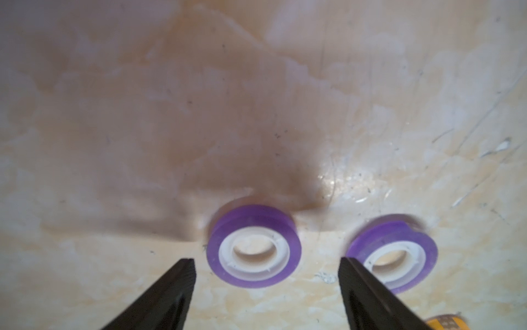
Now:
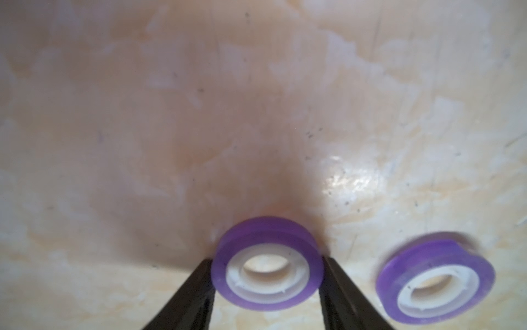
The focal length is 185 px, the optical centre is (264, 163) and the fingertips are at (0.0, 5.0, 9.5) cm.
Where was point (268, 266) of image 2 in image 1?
[254, 247]
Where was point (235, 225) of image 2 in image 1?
[222, 212]
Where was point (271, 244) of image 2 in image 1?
[255, 228]
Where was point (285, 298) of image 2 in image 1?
[270, 276]
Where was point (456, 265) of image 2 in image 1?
[405, 241]
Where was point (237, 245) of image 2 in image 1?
[226, 230]
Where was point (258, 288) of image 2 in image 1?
[247, 267]
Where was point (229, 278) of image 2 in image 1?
[222, 258]
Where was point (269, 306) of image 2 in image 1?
[256, 283]
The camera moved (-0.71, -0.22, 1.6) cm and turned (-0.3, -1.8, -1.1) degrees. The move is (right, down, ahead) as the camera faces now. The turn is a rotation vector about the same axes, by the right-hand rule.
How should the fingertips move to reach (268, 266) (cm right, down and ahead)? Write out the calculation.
Match in image 1: (254, 247)
Lens distortion: small
Corrected for the turn = (254, 247) rotated by (0.3, 1.8, 1.1) degrees = (258, 246)
Disparity in y = 246 - 266 = -20 px
Pixels from centre = 246 - 163 = 83 px
Depth = (focal length · move down - pixels from centre · move ahead) / disparity = (185 · (-0.22) - 83 · 1.6) / (-20) = (-40.7 - 132.8) / (-20) = -173.5 / (-20) = 8.7 cm
Right of the camera ≈ 0.2 cm
Down from the camera ≈ 4.5 cm
Offset = (right, down, depth) - fingertips = (0.2, 4.5, 8.7) - (0.0, 5.0, 9.5) = (0.2, -0.5, -0.8) cm
If I closed now, would that point be between the fingertips? yes
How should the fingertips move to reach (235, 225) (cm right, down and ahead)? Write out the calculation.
Match in image 1: (222, 212)
Lens distortion: small
Corrected for the turn = (222, 212) rotated by (0.3, 1.8, 1.1) degrees = (227, 210)
Disparity in y = 210 - 225 = -15 px
Pixels from centre = 210 - 163 = 47 px
Depth = (focal length · move down - pixels from centre · move ahead) / disparity = (185 · (-0.22) - 47 · 1.6) / (-15) = (-40.7 - 75.2) / (-15) = -115.9 / (-15) = 7.7 cm
Right of the camera ≈ -1.2 cm
Down from the camera ≈ 2.4 cm
Offset = (right, down, depth) - fingertips = (-1.2, 2.4, 7.7) - (0.0, 5.0, 9.5) = (-1.2, -2.6, -1.8) cm
If I closed now, would that point be between the fingertips? no
